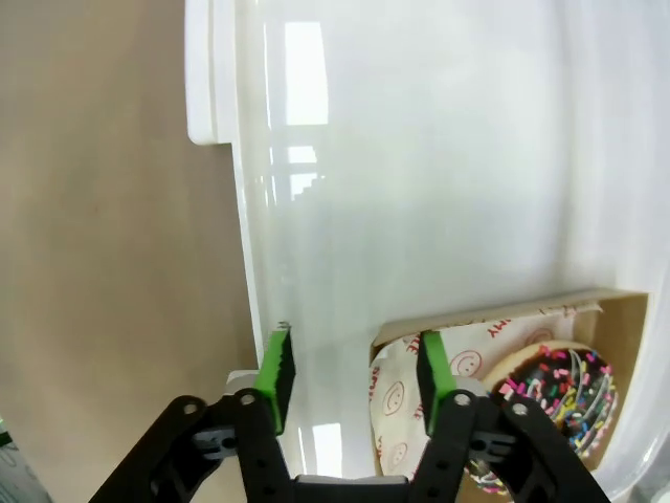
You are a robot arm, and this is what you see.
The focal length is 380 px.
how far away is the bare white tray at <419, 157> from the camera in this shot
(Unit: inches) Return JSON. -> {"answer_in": 6.0}
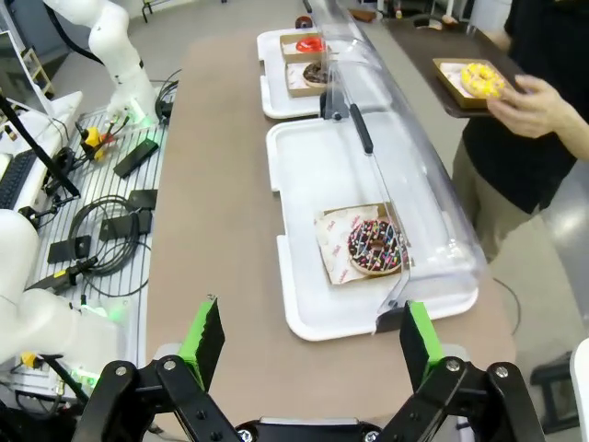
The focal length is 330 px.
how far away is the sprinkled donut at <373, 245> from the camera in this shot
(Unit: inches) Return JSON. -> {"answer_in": 20.3}
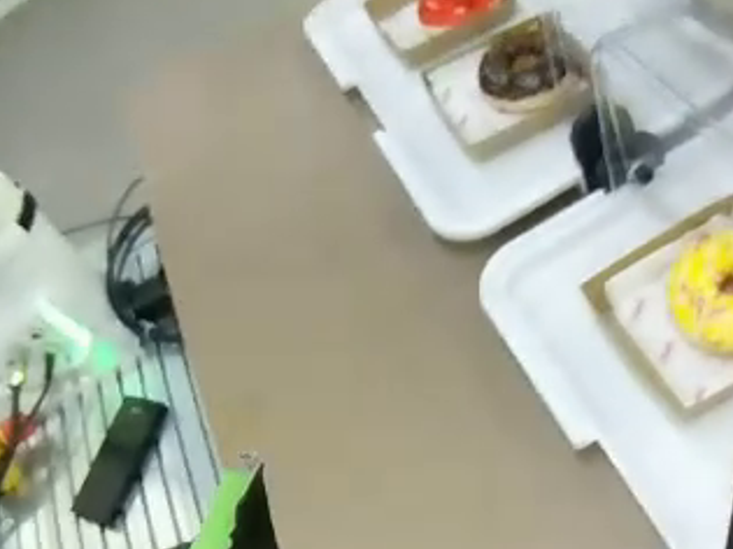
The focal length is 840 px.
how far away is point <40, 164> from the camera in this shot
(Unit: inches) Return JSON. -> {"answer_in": 111.3}
